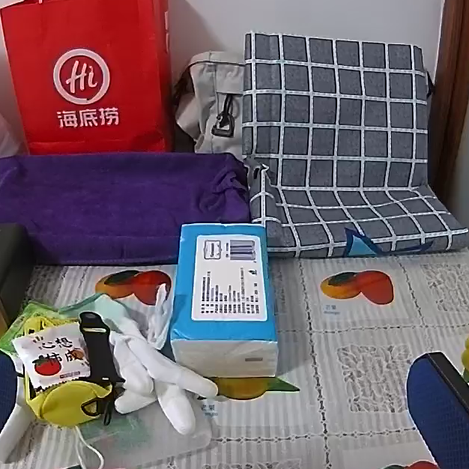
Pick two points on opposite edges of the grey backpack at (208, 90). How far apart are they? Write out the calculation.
Physical size ≈ 14.9 cm
Edge pixels: (207, 153), (209, 52)
Size in pixels = √((209 - 207)² + (153 - 52)²) = 101 px
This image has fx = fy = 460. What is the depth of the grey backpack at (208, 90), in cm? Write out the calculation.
Depth = focal length · physical size / size in pixels = 460 · 14.9 / 101 = 67.9 cm
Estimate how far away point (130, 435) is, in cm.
33.6
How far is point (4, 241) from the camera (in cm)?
45.8
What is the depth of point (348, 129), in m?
0.603
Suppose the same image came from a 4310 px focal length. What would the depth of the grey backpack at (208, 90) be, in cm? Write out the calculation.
Depth = focal length · physical size / size in pixels = 4310 · 14.9 / 101 = 635.8 cm
